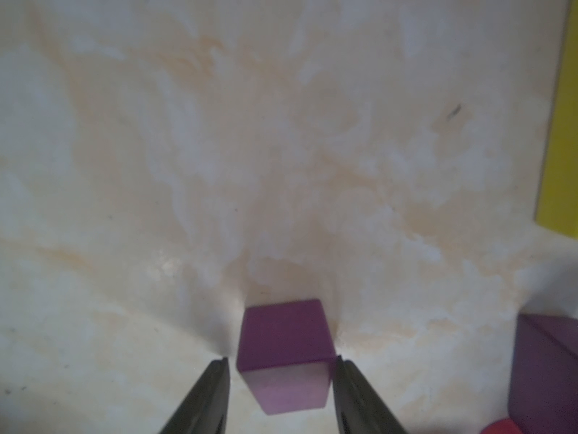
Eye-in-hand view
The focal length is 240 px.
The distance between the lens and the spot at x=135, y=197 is 73 mm.
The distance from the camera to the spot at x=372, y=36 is 66 mm.
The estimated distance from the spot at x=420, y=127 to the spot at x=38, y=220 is 120 mm.
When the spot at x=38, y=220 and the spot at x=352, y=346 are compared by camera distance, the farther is the spot at x=352, y=346.
